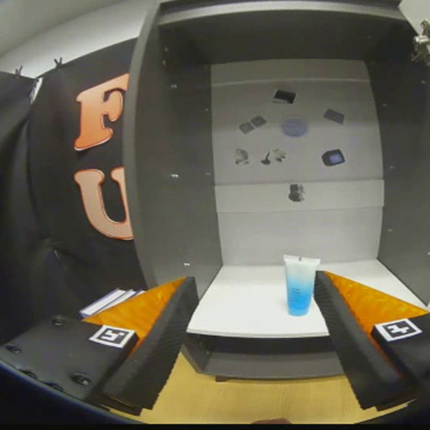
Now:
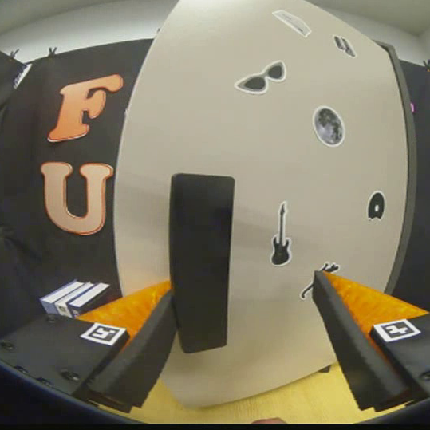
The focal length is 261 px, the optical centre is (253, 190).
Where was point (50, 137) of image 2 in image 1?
[76, 146]
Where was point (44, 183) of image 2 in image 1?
[80, 191]
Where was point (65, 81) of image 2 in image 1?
[78, 88]
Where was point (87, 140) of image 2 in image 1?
[111, 144]
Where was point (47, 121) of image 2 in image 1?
[71, 130]
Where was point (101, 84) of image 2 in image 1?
[114, 85]
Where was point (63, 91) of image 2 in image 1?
[79, 98]
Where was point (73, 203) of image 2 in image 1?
[111, 208]
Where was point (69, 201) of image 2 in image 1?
[107, 207]
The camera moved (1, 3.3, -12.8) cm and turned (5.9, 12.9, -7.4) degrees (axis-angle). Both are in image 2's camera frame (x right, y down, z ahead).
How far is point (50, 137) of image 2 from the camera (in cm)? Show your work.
In image 1: (76, 146)
Lens distortion: too large to triangulate
Depth by eye ≈ 73.2 cm
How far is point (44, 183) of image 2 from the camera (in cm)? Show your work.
In image 1: (80, 191)
Lens distortion: too large to triangulate
Depth by eye ≈ 71.6 cm
